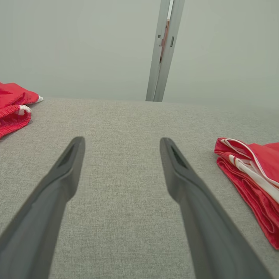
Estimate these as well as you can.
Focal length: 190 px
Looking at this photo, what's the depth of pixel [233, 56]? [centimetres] roughly 77.3 cm
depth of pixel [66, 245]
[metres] roughly 0.178 m
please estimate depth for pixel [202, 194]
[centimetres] roughly 7.3 cm
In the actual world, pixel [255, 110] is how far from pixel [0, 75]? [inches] roughly 34.4 in
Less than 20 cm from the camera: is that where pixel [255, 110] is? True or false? false
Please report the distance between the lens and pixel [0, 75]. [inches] roughly 26.0 in
